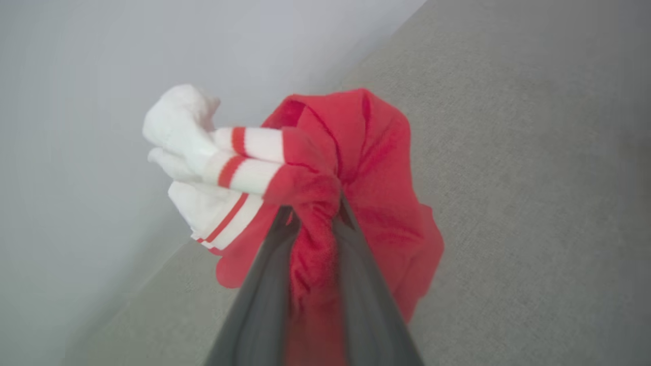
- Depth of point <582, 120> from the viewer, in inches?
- That's 10.8 in.
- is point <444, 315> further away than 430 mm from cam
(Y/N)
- N
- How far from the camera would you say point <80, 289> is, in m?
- Roughly 0.415 m from the viewpoint.
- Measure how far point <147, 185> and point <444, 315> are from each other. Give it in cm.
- That's roughly 46.2 cm.
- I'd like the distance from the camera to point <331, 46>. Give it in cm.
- Looks like 55.1 cm.
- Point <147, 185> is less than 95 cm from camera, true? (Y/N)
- Y
